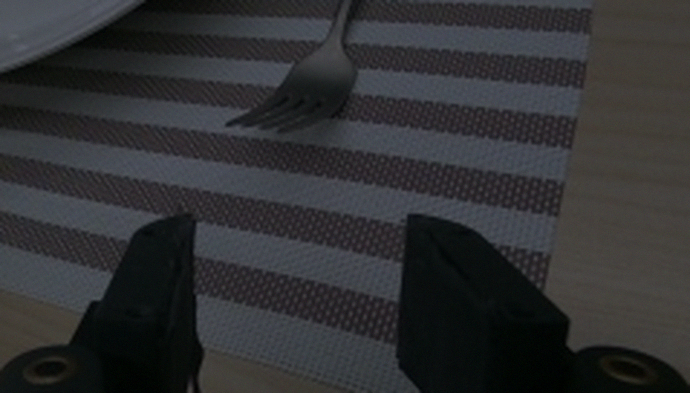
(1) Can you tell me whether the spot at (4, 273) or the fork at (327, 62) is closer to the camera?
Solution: The spot at (4, 273).
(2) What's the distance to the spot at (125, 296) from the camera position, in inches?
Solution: Approx. 2.9 inches.
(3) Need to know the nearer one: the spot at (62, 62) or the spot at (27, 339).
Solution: The spot at (27, 339).
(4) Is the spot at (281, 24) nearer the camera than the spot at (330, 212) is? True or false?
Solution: False.
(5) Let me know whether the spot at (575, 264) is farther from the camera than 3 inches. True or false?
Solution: True.
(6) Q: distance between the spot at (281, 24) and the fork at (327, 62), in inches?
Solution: Approx. 1.2 inches.
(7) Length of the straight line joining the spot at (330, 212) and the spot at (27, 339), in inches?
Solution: Approx. 3.8 inches.
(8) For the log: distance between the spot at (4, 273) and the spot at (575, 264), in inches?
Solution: Approx. 6.5 inches.
